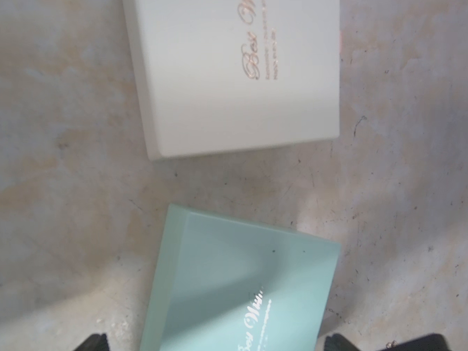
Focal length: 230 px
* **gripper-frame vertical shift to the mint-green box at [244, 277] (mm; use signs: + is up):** 15
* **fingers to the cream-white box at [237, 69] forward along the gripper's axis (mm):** 44
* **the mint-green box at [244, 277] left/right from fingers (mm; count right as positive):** 16
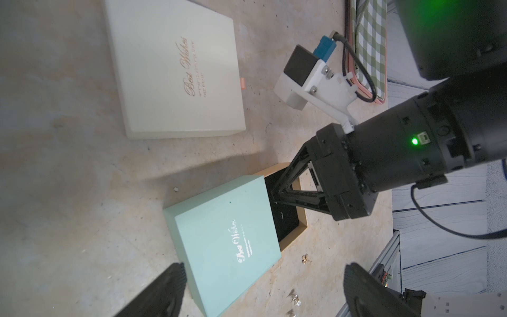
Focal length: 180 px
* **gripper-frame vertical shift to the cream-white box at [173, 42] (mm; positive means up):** 106
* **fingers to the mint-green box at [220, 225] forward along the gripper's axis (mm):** 52
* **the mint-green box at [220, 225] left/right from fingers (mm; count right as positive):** -33
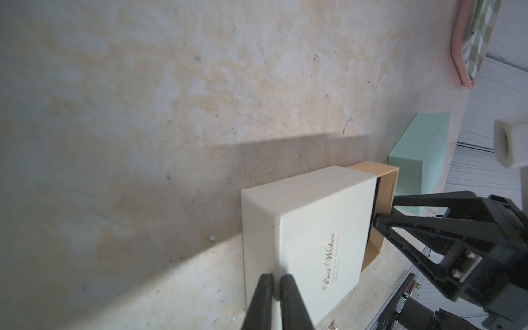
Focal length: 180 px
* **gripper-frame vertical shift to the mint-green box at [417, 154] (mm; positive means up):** 15
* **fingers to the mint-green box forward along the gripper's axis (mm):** 130
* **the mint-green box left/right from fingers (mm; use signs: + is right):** 162
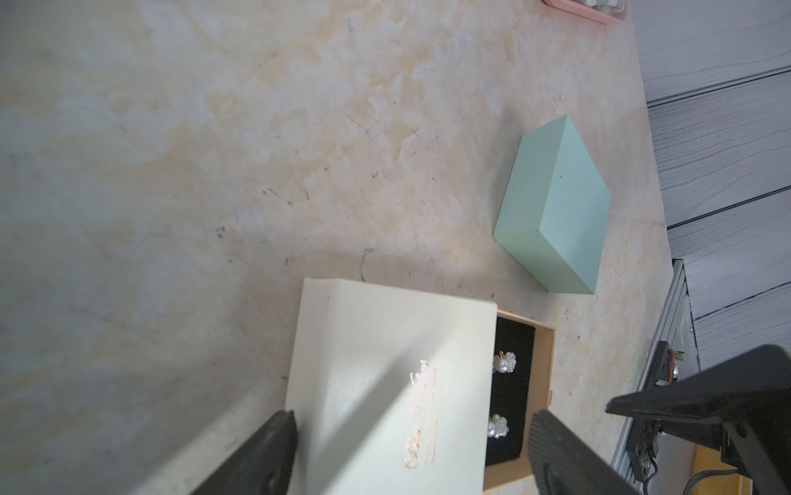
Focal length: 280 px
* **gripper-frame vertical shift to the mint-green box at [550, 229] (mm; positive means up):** 25
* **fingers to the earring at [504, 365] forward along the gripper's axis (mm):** 58
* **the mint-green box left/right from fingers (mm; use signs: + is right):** 94
